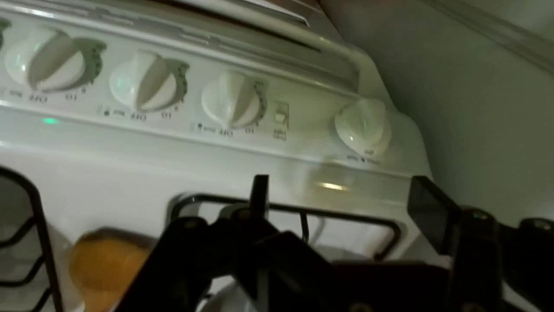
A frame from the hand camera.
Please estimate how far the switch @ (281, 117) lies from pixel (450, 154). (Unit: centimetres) I get 23.3 centimetres.
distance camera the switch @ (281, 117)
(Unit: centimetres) It's roughly 29.7 centimetres from the lens.
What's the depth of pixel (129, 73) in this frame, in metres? 0.240 metres or so.
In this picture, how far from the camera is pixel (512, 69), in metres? Around 0.335 metres.
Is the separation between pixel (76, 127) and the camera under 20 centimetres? no
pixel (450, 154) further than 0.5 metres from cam no
